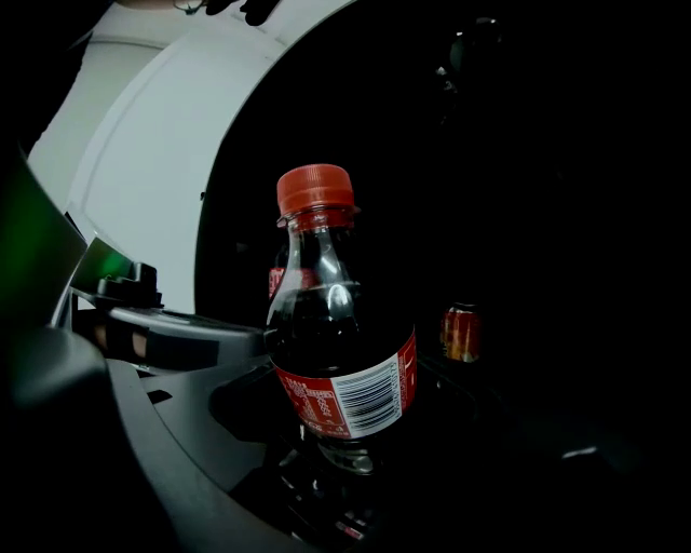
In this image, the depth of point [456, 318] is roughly 6.8 inches.
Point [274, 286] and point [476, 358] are 9.9 inches apart.
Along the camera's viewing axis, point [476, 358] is 5.9 inches out.
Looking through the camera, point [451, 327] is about 6.9 inches away.
